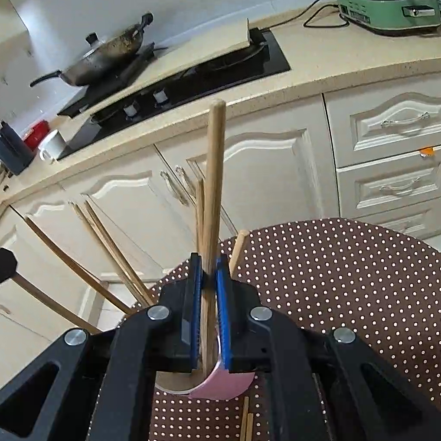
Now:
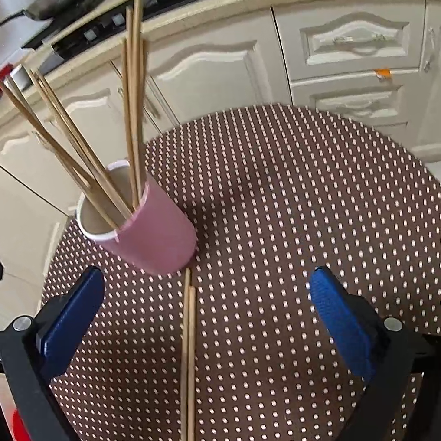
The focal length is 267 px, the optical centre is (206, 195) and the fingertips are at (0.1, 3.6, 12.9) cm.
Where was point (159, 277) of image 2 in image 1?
[217, 401]
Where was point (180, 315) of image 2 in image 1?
[236, 436]
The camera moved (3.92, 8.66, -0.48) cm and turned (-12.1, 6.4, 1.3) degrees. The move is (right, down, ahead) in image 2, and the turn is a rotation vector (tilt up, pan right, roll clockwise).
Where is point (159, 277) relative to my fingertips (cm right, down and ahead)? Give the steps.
Same point in image 1: (217, 401)
Lens distortion: too large to triangulate
Estimated depth: about 28.5 cm
Right of the camera: about -5.2 cm
Down from the camera: about 9.2 cm
Offset = (right, down, depth) - fingertips = (-5.2, 9.2, 28.5) - (0.1, 3.6, 12.9) = (-5.3, 5.6, 15.6) cm
Would closing now pinch that exact spot? no
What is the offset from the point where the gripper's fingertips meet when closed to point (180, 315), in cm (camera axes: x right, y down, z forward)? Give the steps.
Same point in image 1: (236, 436)
Lens distortion: too large to triangulate
Estimated depth: about 25.4 cm
Right of the camera: about -2.7 cm
Down from the camera: about 12.3 cm
Offset = (right, down, depth) - fingertips = (-2.7, 12.3, 25.4) - (0.1, 3.6, 12.9) = (-2.8, 8.7, 12.5) cm
Would closing now pinch that exact spot? no
